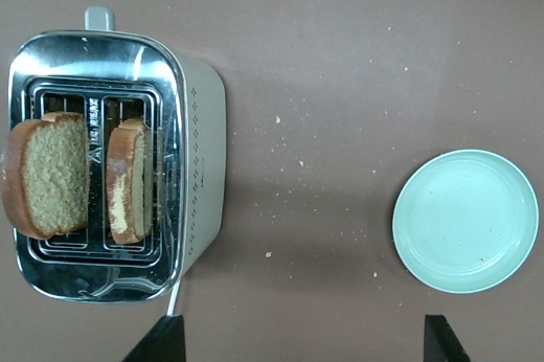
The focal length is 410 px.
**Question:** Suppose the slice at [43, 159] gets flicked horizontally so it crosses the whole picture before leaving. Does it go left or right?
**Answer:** Right

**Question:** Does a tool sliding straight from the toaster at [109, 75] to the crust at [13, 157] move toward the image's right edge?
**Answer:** No

